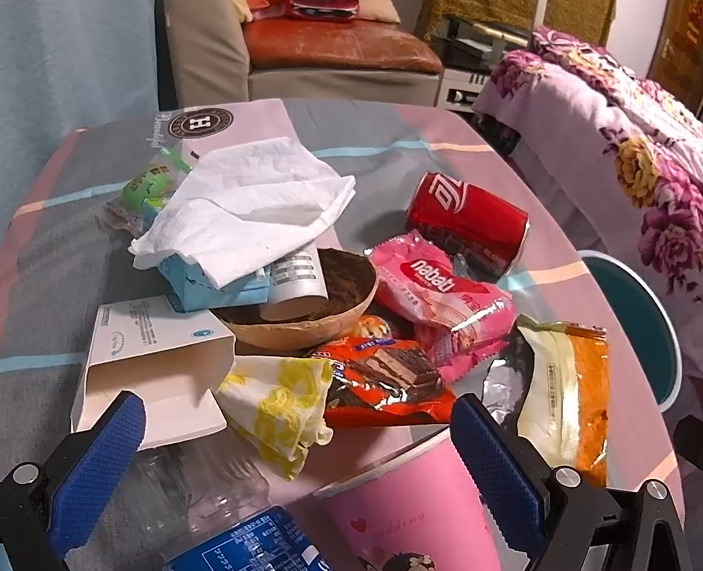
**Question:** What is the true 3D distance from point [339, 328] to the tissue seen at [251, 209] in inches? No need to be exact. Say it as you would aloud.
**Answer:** three inches

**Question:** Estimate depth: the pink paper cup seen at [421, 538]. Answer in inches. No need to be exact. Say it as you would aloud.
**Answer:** five inches

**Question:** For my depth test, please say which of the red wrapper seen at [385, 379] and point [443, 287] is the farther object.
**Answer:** point [443, 287]

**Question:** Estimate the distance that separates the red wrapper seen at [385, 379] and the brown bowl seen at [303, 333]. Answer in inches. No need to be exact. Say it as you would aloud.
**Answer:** two inches

